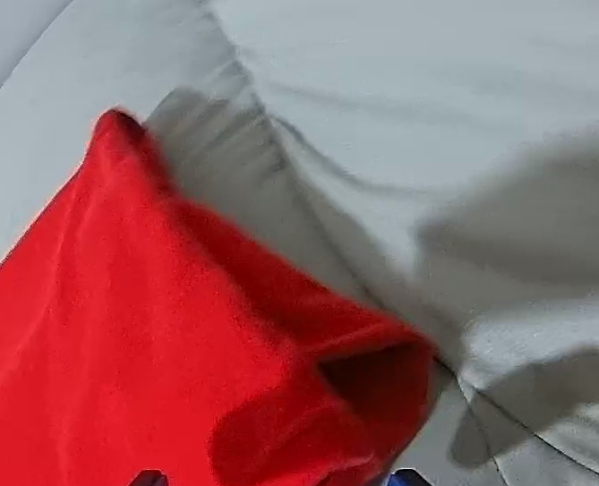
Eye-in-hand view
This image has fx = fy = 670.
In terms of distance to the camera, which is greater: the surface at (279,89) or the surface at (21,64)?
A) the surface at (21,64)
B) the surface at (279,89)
A)
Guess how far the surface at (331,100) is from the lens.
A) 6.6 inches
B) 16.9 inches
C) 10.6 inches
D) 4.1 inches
C)
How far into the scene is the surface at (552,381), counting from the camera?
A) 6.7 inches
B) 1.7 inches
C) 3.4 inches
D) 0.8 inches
A)
